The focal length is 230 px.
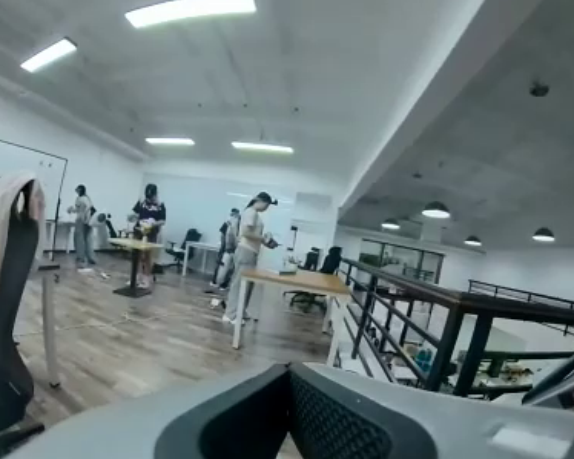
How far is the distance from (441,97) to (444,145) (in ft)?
10.482

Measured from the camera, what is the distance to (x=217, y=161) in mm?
5567

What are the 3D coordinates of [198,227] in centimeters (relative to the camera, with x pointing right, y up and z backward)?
(-214.4, 5.2, -543.3)

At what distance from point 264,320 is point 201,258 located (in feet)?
9.530

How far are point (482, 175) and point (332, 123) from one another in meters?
3.483

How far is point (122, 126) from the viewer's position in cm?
448.3

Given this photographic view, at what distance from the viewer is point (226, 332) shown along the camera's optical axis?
91.11 inches

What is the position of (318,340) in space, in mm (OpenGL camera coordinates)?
(372, -1303, -2535)

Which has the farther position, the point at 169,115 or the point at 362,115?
the point at 169,115

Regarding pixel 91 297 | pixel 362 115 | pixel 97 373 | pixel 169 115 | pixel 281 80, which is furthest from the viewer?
pixel 169 115

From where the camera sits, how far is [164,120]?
518.9cm

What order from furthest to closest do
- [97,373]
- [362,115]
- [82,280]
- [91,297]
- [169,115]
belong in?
1. [169,115]
2. [362,115]
3. [82,280]
4. [91,297]
5. [97,373]

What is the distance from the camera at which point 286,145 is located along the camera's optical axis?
4455 mm

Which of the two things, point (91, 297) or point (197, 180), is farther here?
point (197, 180)

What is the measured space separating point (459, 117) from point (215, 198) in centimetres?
517.5

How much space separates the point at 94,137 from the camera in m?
4.167

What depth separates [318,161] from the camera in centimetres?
531.9

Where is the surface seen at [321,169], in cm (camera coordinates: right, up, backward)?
(80.1, 140.5, -531.3)

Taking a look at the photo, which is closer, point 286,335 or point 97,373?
point 97,373

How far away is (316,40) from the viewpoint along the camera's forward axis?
8.571 ft

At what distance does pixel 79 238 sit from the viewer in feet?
12.028

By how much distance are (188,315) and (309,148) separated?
4433 millimetres

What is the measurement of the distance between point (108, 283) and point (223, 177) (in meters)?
3.519
